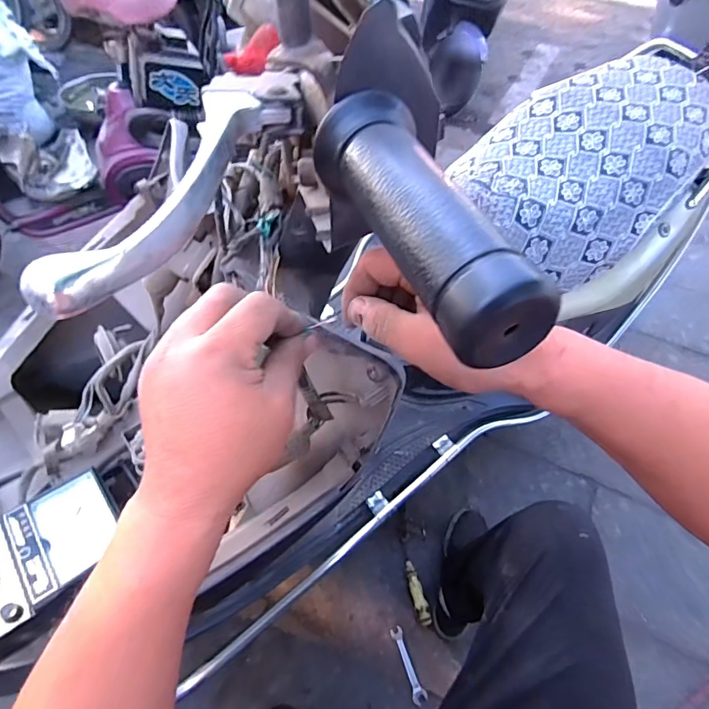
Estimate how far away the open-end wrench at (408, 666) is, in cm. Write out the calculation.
Opposite edges: (395, 626), (422, 705)
Physical size across the view ≈ 17.1 cm
Size in pixels = √((422 - 395)² + (705 - 626)²) = 83 px
Focal length ≈ 460 px
Distance from the camera = focal length · physical size / size in pixels = 460 · 17.1 / 83 = 94.8 cm
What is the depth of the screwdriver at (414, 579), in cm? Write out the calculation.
Opposite edges: (401, 537), (427, 627)
Physical size across the view ≈ 20.8 cm
Size in pixels = √((427 - 401)² + (627 - 537)²) = 94 px
Distance from the camera = focal length · physical size / size in pixels = 460 · 20.8 / 94 = 101.8 cm
